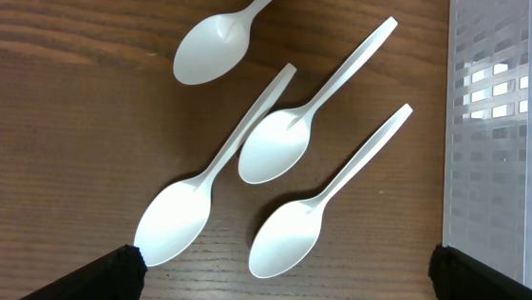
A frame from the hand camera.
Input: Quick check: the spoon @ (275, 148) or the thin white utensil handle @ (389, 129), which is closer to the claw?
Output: spoon
